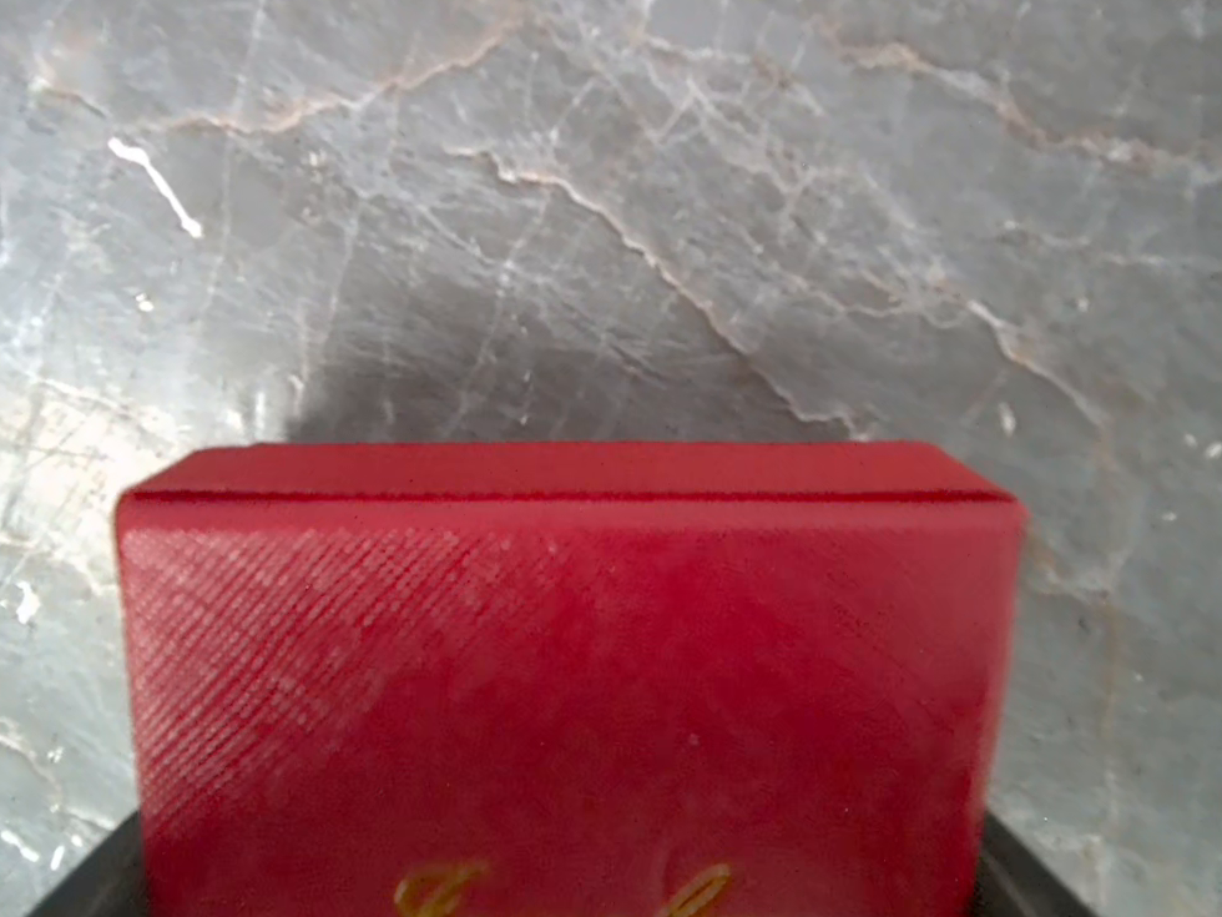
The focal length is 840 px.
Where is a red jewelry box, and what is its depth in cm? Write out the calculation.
Location: (570, 714)
Endpoints: (138, 781), (984, 778)
Span in pixels = √((984 − 138)² + (781 − 778)²) = 846 px
Physical span ≈ 7.6 cm
Depth = focal length × physical span ÷ span in pixels = 840 × 7.6 ÷ 846 = 7.5 cm
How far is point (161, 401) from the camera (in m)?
0.113
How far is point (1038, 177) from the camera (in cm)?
10.7
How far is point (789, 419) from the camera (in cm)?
11.2
